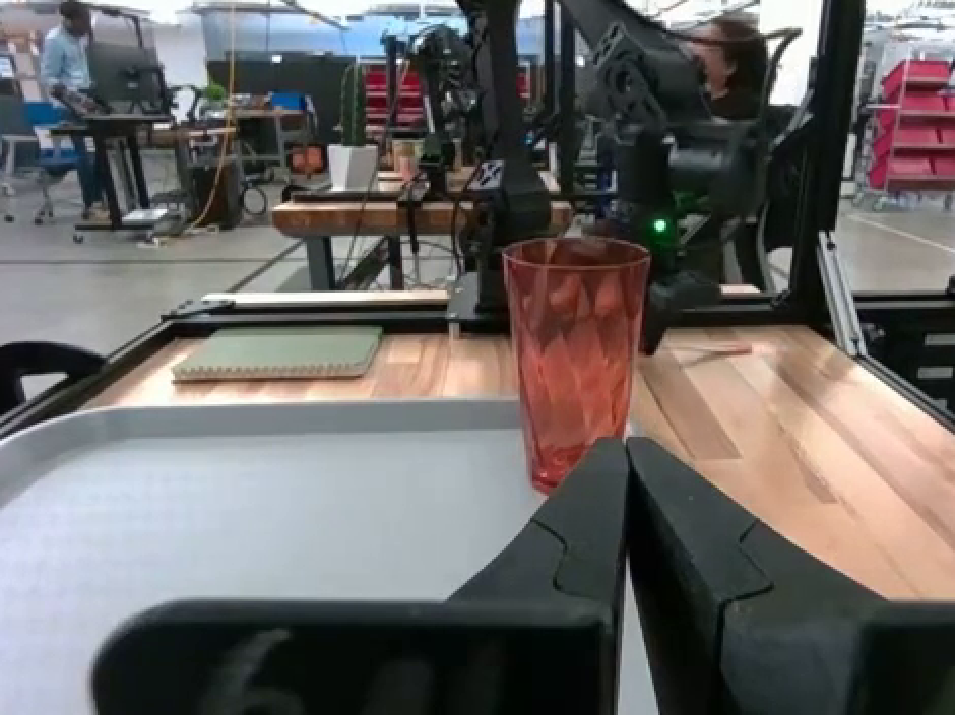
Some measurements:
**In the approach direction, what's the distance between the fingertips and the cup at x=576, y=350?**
27.8 centimetres

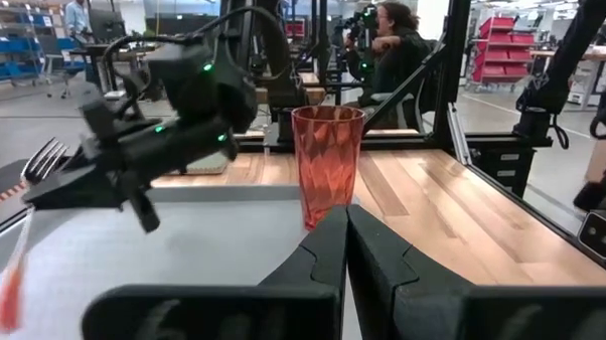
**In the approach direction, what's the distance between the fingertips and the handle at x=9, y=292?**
17.2 centimetres

